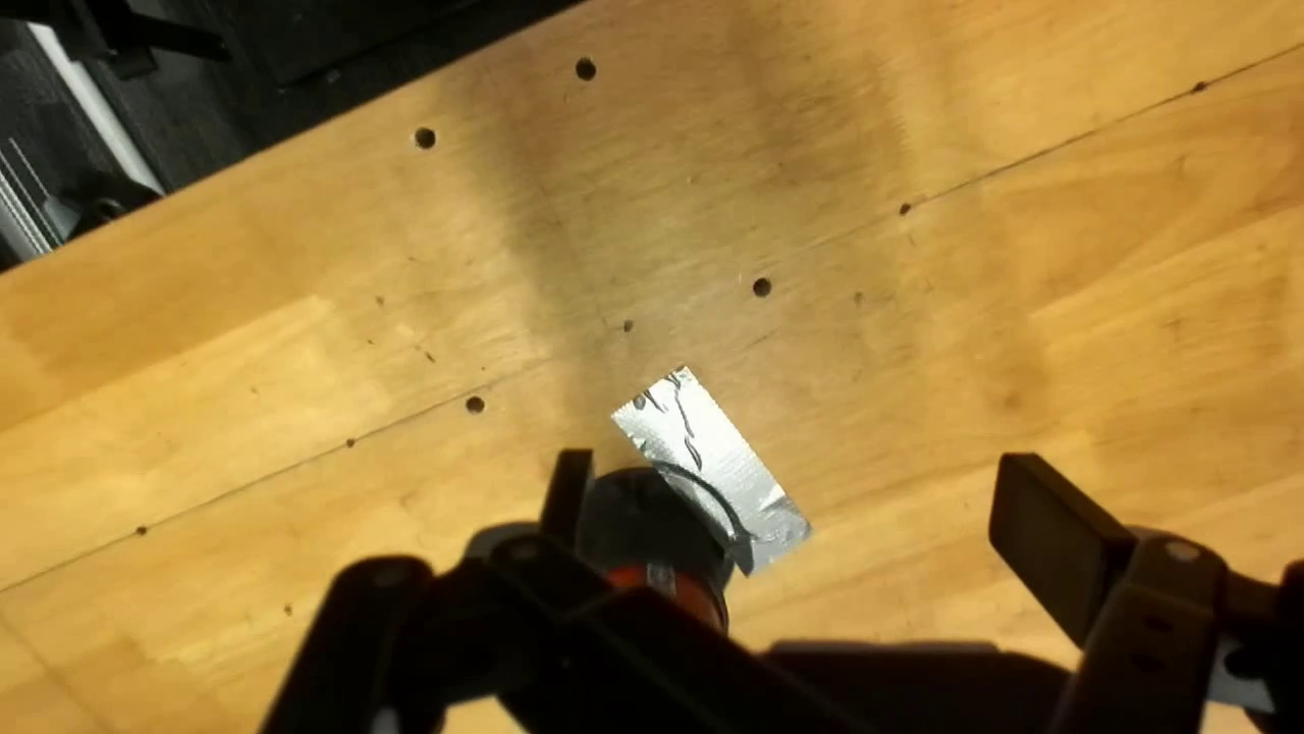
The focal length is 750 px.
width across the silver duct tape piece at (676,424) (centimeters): 4.4
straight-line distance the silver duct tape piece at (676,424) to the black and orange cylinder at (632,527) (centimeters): 6.0
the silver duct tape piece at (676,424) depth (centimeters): 39.5
